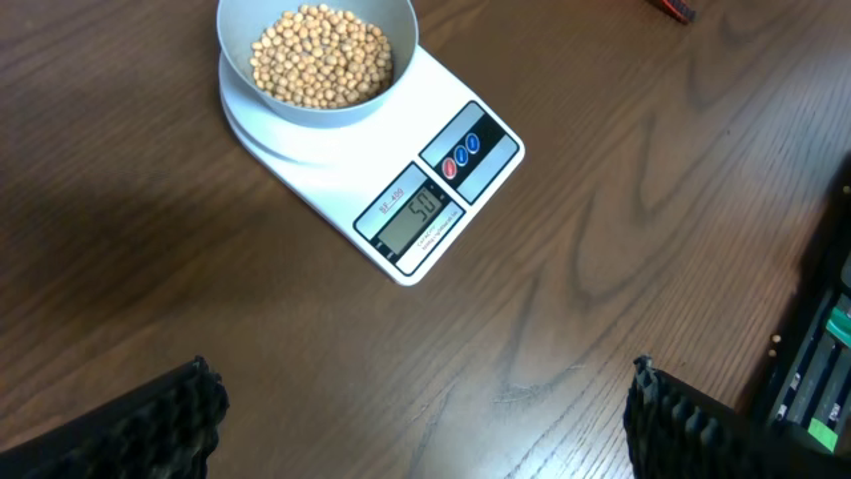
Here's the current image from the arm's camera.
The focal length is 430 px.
The lateral move that lines the hand up with the bowl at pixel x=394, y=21 is 2.3 cm left.
Seen from the camera, the bowl lies at a depth of 29.5 cm.
The forward offset of the white scale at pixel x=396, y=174 from the gripper's fingertips along the gripper's pointing direction is 23.1 cm.
The separation between the fingertips and the display measures 22.5 cm.
The gripper's vertical error to the bowl, expressed in its own frame, is 7.7 cm up.
